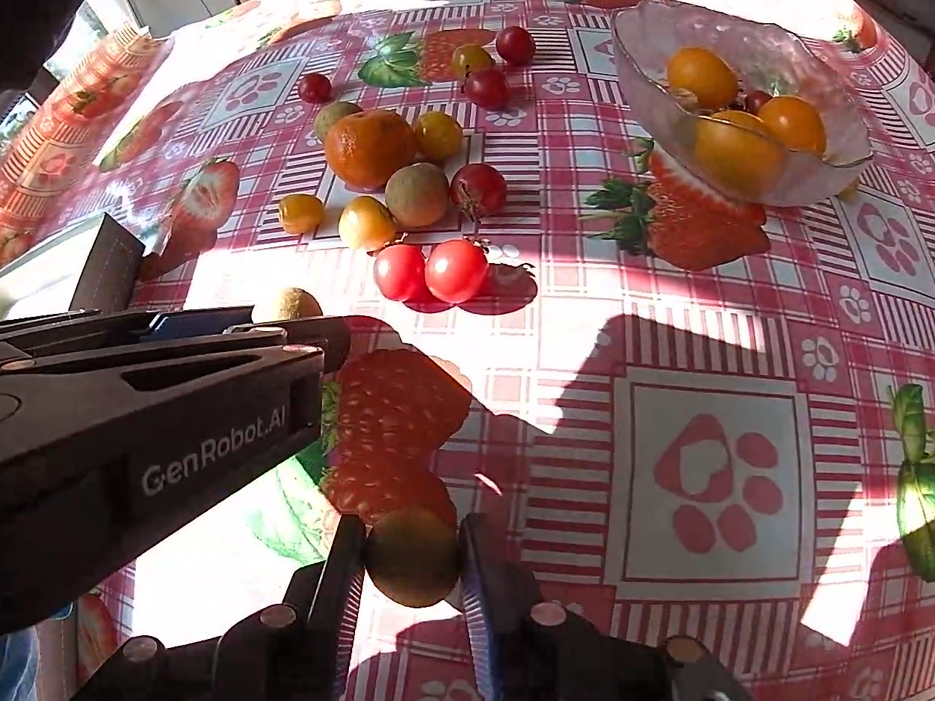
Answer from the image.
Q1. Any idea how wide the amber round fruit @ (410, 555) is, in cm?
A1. approx. 2.6 cm

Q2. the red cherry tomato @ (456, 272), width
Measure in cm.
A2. approx. 2.0 cm

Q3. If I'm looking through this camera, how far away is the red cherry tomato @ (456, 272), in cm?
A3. approx. 14.5 cm

